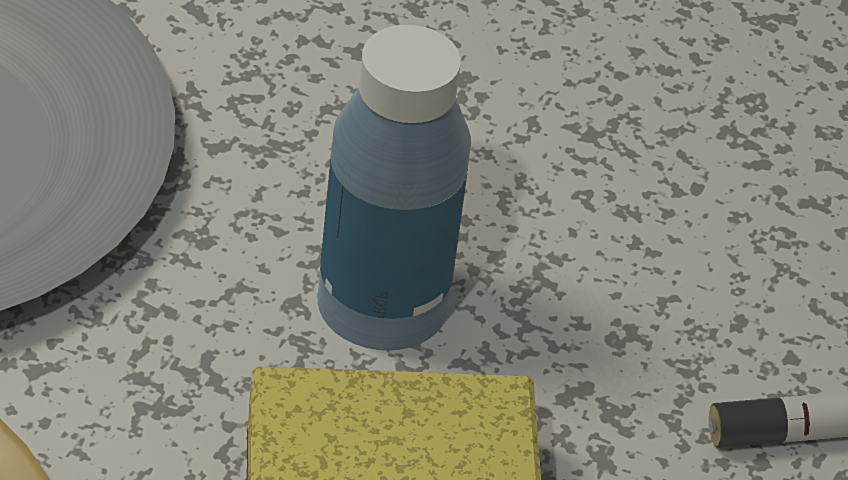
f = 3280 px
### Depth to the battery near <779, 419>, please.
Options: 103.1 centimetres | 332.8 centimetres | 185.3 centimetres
103.1 centimetres

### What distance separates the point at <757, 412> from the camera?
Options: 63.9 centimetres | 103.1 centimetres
103.1 centimetres

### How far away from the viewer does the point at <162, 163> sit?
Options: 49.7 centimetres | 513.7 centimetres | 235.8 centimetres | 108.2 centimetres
108.2 centimetres

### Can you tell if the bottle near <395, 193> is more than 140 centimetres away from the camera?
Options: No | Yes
No

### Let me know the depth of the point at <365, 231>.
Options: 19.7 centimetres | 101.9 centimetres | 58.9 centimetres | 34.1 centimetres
101.9 centimetres

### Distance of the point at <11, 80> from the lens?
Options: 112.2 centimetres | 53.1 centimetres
112.2 centimetres

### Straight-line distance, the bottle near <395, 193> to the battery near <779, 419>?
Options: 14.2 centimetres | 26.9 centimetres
14.2 centimetres

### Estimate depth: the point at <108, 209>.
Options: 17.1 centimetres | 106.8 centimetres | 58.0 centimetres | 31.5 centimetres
106.8 centimetres

